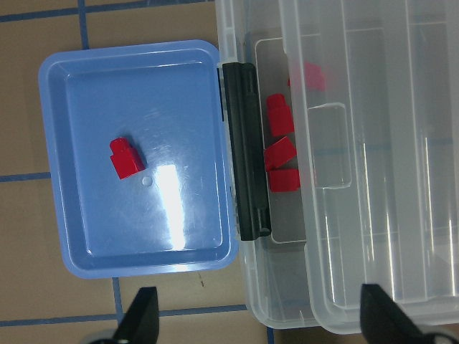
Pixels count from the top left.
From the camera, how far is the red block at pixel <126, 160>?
Maybe 48.1 cm.
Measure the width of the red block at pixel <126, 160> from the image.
Probably around 3.8 cm.
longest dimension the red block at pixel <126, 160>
Roughly 5.8 cm.
